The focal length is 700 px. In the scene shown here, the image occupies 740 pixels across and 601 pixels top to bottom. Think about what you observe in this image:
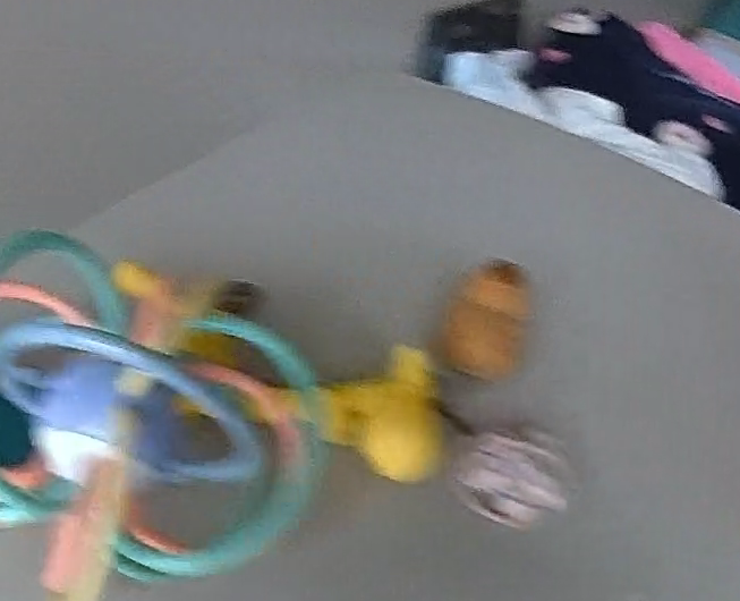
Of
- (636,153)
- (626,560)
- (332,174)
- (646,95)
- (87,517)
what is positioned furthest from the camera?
(646,95)

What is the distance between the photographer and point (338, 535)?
219 mm

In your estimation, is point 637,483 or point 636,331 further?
point 636,331

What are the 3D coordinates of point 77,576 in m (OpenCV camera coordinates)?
(-0.072, 0.065, 0.150)

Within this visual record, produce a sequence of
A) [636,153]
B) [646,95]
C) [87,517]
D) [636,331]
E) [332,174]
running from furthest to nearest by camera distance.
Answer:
[646,95] → [636,153] → [332,174] → [636,331] → [87,517]

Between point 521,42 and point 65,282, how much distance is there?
1.775 ft

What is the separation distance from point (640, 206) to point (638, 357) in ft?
0.46

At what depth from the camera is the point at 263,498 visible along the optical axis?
0.747 feet

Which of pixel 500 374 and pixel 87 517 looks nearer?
pixel 87 517

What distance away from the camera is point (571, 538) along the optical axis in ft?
0.74

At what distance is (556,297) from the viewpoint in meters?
0.33

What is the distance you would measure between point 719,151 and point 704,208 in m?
0.19

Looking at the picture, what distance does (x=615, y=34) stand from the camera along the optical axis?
2.049 ft

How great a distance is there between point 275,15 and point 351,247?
0.559ft

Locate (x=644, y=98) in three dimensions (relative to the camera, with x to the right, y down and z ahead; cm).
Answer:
(25.1, -19.8, 60.1)

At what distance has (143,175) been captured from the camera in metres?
0.37

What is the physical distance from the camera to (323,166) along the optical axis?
1.323 ft

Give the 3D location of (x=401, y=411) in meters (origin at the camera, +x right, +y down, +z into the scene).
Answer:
(0.010, 0.036, 0.227)

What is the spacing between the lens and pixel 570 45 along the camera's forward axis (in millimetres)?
634

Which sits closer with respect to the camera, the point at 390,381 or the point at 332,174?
the point at 390,381

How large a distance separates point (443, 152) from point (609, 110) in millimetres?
252

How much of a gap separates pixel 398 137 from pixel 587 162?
0.12 metres

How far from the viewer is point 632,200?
1.340 feet
